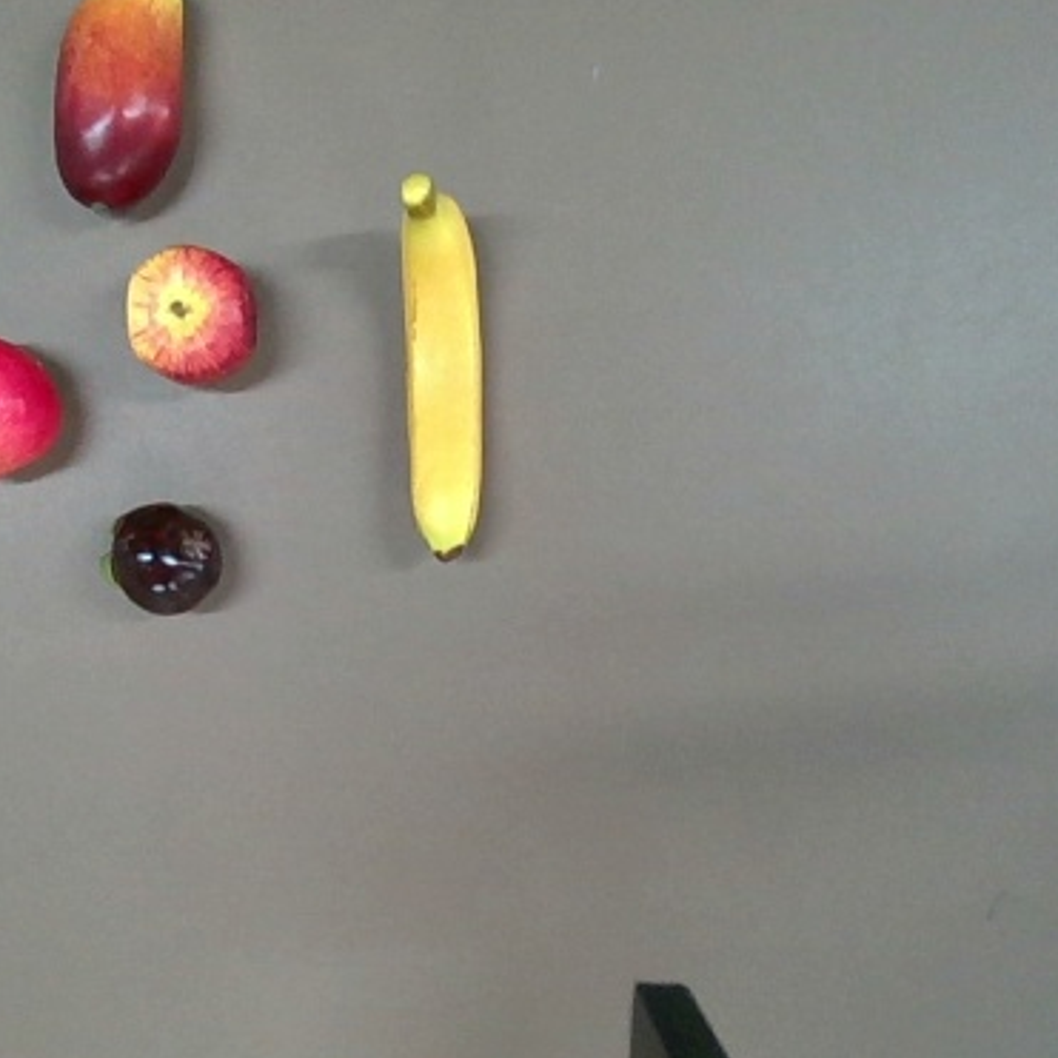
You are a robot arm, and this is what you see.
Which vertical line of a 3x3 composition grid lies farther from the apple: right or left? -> right
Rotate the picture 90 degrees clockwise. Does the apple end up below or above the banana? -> above
